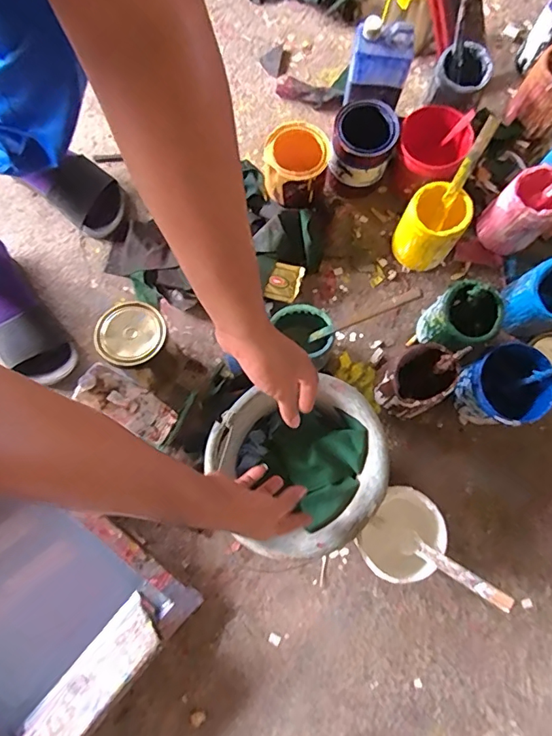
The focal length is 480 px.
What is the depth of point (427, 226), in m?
0.808
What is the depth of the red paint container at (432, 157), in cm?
87.8
